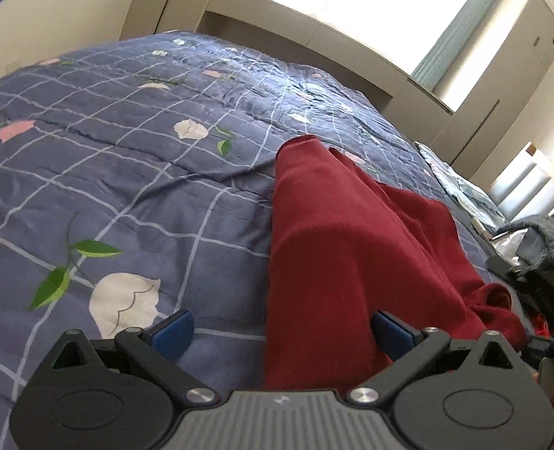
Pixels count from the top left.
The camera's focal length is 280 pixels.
What's the depth of pixel x=287, y=302 in this frame? Answer in cm. Digits only.
Answer:
13.9
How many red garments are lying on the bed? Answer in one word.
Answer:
One
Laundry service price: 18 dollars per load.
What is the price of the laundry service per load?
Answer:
The laundry service costs 18 dollars per load.
Compare the depth of the blue checked floral quilt at x=129, y=144 and the dark red garment at x=347, y=250. Which is farther?
Answer:
blue checked floral quilt
depth from camera for pixel x=303, y=218
Answer in cm. Digits only.
Answer:
17.1
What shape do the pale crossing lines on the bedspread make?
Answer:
Roughly squares, in a grid
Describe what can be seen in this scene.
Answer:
A crumpled dark red piece of cloth, which looks like a garment, lies on a bed. The bed is covered with a blue-grey bedspread patterned with pale grid lines, flowers and green leaves. Two dark gripper fingers reach in from the bottom of the view.
Compute the depth of pixel x=320, y=234 in camera coordinates. Answer in cm. Digits only.
Answer:
15.5
